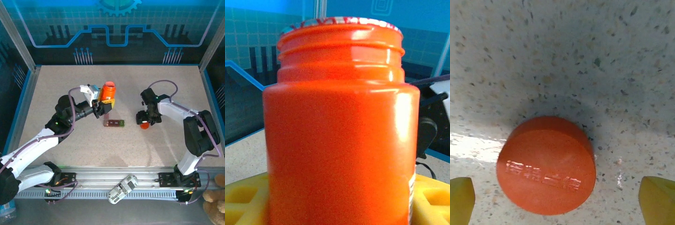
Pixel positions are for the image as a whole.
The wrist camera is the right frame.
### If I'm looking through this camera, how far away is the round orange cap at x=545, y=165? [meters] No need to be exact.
That's 0.11 meters.

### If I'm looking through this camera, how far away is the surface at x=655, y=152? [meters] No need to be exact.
That's 0.12 meters.

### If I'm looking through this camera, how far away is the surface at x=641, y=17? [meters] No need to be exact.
That's 0.10 meters.

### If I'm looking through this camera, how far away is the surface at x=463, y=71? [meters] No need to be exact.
That's 0.11 meters.

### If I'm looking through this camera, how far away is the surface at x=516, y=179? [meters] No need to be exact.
That's 0.11 meters.

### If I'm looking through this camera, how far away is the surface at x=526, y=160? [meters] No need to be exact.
That's 0.11 meters.

